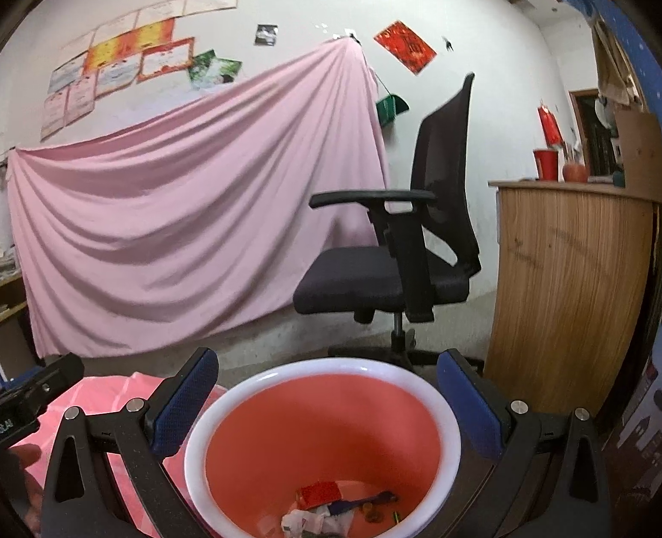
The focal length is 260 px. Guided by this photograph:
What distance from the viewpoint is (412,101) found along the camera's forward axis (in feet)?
3.60

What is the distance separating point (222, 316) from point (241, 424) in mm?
764

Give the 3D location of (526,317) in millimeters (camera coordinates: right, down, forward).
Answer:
(445, 108, 467)

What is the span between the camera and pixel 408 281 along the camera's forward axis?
1.554ft

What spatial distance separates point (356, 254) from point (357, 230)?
0.27 m

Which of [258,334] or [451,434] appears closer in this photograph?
[451,434]

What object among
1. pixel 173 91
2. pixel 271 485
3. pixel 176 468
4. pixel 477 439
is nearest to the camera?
pixel 477 439

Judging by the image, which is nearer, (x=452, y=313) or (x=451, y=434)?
(x=451, y=434)

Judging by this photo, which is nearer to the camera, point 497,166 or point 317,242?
point 317,242

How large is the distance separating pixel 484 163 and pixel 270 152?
1228 millimetres

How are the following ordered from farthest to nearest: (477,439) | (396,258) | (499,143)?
(499,143) → (396,258) → (477,439)

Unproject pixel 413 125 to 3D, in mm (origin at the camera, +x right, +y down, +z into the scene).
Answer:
(413, -714, 1121)

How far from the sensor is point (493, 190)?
135.0 centimetres

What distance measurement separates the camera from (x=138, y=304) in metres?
0.83

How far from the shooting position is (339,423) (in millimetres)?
330

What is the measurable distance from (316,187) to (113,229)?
2.767 ft

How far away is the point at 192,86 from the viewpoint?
79.9 cm

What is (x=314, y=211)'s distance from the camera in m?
1.01

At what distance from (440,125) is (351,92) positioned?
1.694ft

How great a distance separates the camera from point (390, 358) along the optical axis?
0.80 meters

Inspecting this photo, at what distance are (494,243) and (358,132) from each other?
1085mm

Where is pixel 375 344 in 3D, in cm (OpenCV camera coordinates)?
(21.0, 35.0, 117.9)

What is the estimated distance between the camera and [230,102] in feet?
2.75
